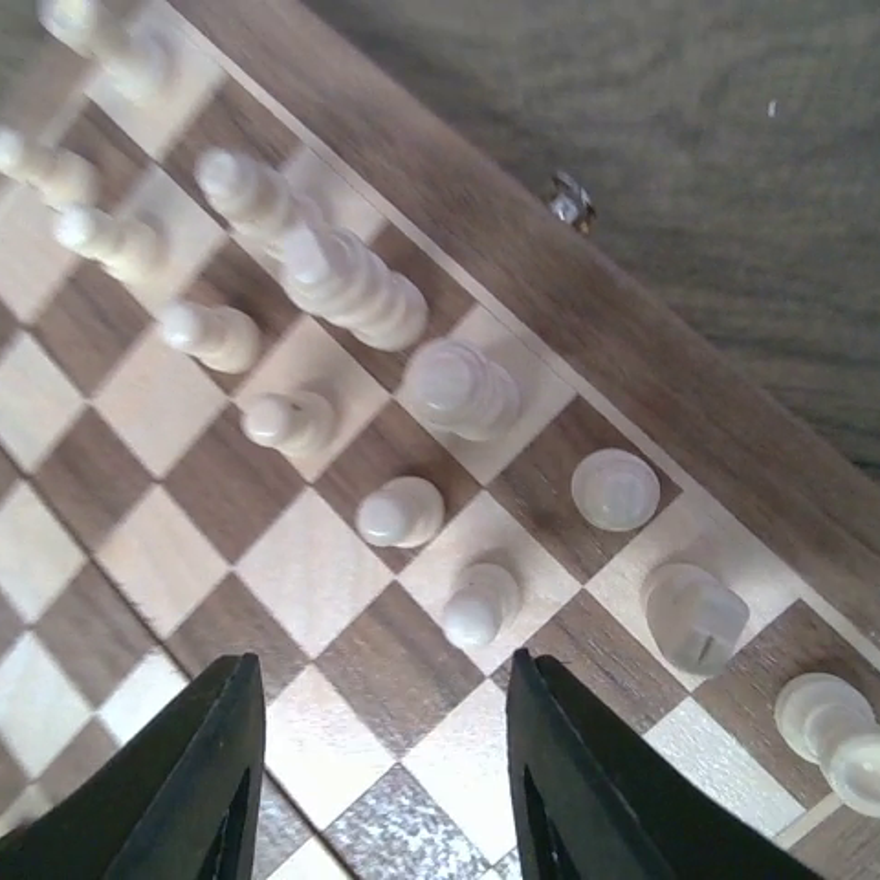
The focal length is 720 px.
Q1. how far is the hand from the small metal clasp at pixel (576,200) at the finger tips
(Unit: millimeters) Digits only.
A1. 124

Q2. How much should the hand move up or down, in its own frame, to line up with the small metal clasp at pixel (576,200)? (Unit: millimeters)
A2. up 52

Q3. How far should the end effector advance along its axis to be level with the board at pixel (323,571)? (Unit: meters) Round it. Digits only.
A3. 0.07

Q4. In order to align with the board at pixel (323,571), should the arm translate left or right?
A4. left

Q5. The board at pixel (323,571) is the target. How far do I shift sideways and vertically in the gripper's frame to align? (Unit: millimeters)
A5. left 14 and down 31

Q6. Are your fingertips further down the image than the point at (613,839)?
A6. no

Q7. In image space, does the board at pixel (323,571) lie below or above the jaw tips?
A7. above

